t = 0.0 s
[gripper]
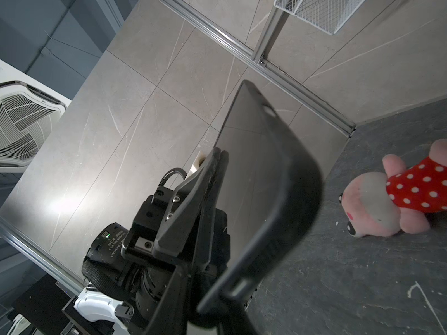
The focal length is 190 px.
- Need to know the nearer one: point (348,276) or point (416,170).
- point (416,170)
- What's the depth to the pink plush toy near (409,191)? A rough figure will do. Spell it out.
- three hundred thirty-six millimetres
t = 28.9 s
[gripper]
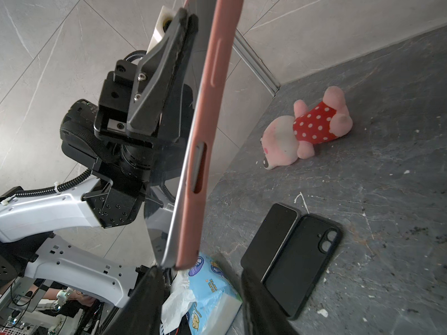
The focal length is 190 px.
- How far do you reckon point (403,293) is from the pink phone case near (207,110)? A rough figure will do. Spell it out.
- two hundred ninety-two millimetres
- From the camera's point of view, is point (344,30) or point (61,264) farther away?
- point (344,30)
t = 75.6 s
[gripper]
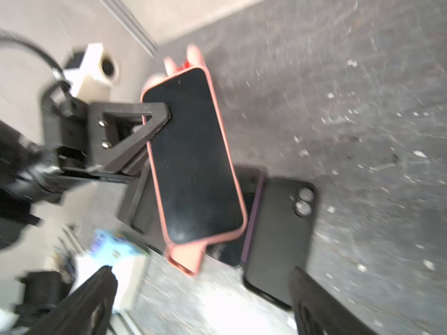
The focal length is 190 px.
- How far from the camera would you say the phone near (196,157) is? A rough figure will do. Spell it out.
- one hundred sixty-five millimetres
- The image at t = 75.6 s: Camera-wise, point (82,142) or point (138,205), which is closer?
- point (82,142)
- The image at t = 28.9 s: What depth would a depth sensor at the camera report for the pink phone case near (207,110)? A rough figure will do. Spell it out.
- eighty millimetres
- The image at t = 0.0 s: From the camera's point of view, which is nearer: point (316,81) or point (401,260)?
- point (401,260)
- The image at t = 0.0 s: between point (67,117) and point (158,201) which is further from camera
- point (67,117)
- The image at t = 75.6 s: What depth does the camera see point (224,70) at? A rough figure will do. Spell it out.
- four hundred thirty-eight millimetres
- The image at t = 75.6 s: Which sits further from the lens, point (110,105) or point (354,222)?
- point (354,222)
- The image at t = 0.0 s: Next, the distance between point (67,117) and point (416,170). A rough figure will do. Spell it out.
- nine hundred fifty-eight millimetres
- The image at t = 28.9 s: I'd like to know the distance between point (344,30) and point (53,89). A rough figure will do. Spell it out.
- eight hundred twenty-seven millimetres
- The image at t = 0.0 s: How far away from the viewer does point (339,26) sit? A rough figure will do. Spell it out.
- three hundred sixty-two millimetres
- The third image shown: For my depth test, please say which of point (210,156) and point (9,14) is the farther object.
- point (9,14)
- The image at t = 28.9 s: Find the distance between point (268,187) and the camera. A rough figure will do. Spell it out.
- four hundred eighty-eight millimetres
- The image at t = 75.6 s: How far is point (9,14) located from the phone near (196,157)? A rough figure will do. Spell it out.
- six hundred ninety-six millimetres
